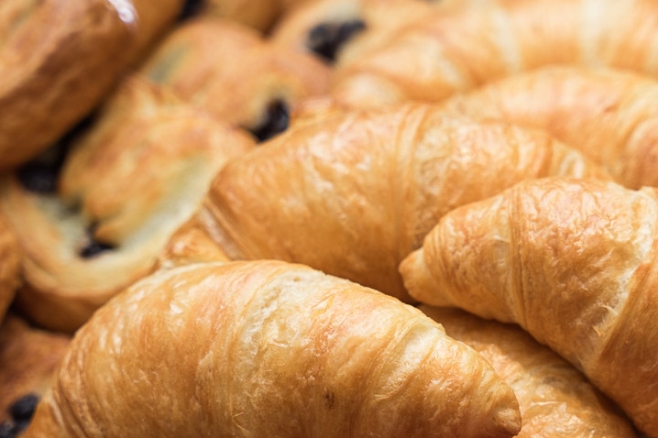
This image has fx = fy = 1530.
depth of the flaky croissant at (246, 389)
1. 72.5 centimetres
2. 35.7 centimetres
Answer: 2
